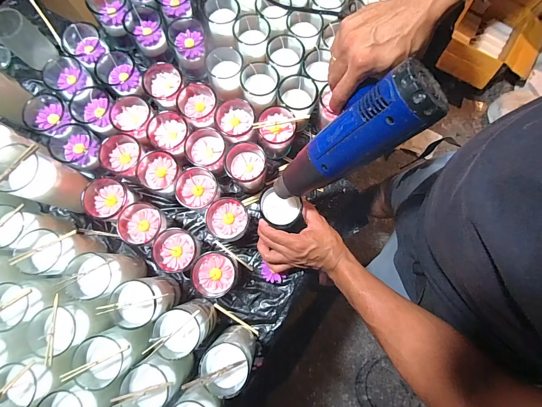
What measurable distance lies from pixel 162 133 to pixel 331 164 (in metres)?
0.320

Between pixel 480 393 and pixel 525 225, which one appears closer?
pixel 525 225

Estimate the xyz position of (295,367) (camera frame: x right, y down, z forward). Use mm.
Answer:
(95, 649, 1128)

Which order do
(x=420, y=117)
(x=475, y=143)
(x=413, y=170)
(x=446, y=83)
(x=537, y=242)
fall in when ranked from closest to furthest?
(x=537, y=242) → (x=420, y=117) → (x=475, y=143) → (x=413, y=170) → (x=446, y=83)

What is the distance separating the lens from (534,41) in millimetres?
1336

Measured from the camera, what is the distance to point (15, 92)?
0.513 m

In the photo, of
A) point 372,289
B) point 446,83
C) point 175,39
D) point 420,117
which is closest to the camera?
point 420,117

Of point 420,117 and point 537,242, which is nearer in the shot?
point 537,242

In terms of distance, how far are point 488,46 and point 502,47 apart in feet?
0.195

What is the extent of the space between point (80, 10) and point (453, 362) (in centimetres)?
180.4

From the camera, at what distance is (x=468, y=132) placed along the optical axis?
135.0cm

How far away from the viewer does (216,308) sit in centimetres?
51.4

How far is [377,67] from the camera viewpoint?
12.14 inches

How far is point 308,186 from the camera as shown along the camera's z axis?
401mm

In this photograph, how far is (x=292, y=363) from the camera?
1.130 m

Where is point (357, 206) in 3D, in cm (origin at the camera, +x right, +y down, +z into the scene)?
(17.1, 0.7, 56.4)

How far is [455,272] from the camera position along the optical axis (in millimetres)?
322

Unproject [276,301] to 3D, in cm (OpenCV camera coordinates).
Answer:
(0.9, 17.9, 51.6)

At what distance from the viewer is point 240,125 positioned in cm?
50.9

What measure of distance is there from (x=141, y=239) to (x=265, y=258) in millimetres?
210

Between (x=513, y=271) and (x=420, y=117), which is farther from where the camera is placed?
(x=420, y=117)

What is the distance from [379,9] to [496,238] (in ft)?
0.869

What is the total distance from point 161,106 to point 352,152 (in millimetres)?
381
